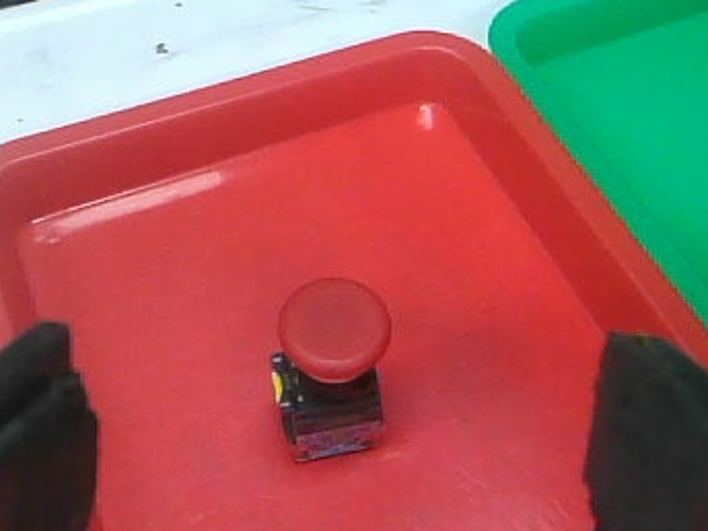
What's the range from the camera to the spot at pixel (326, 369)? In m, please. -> roughly 0.335 metres
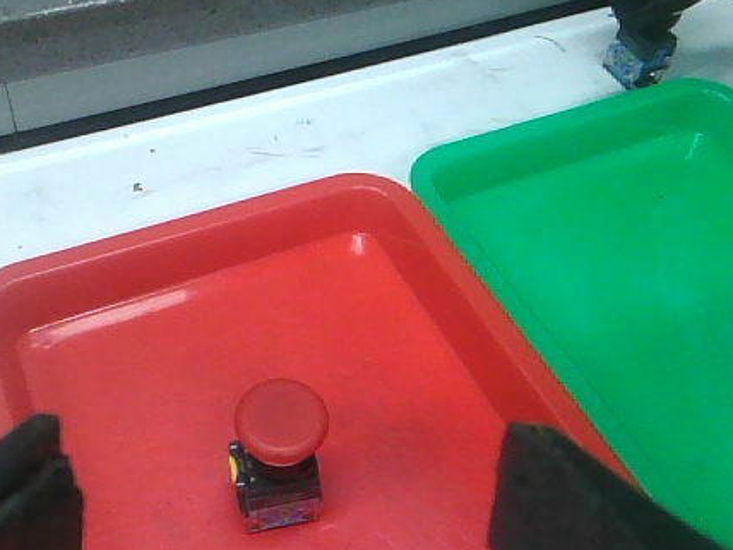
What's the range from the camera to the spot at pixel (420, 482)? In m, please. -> roughly 0.408 metres
